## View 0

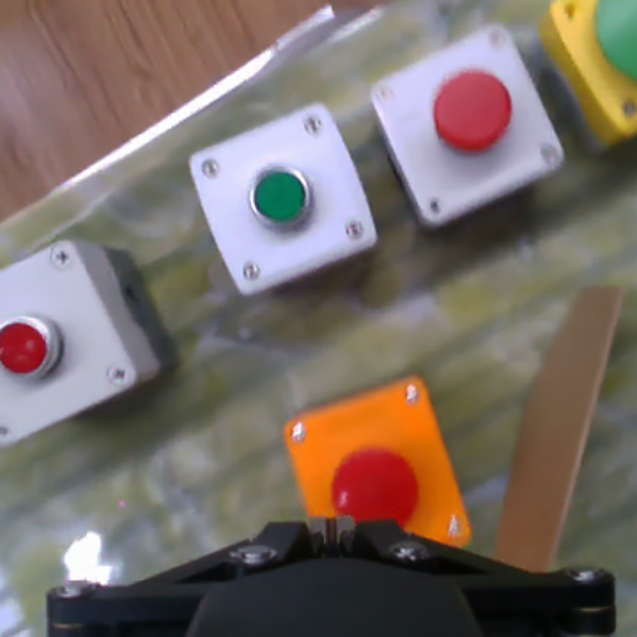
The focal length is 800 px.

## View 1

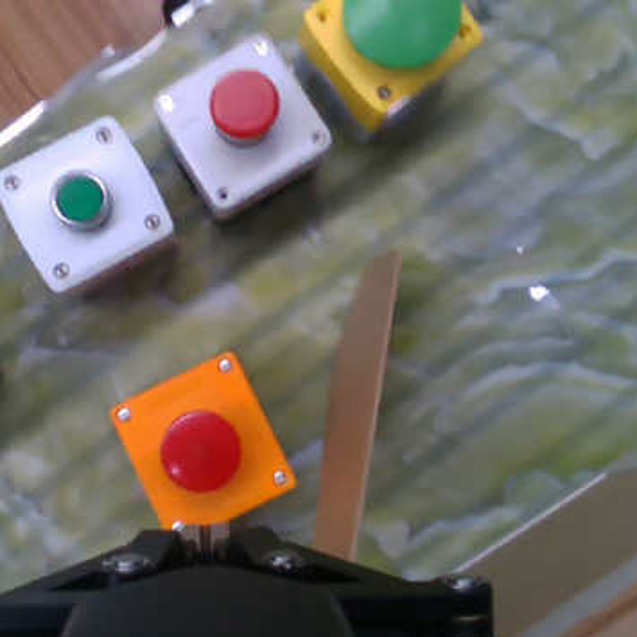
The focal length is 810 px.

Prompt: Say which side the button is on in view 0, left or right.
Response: Right

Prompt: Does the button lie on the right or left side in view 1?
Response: Left

